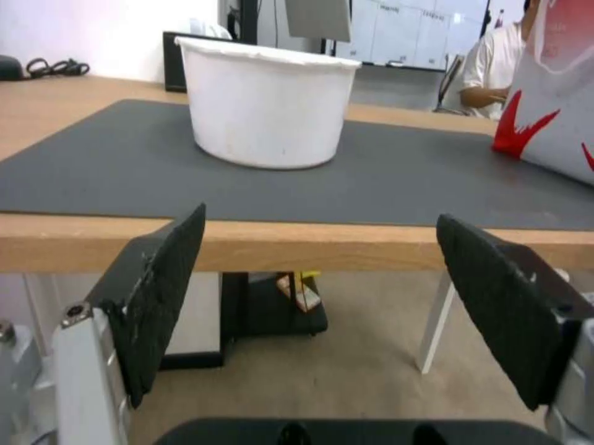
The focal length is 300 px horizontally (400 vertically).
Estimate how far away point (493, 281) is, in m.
0.09
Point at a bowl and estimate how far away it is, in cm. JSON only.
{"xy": [266, 102], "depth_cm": 31.1}
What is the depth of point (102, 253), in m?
0.23
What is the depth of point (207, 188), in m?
0.30
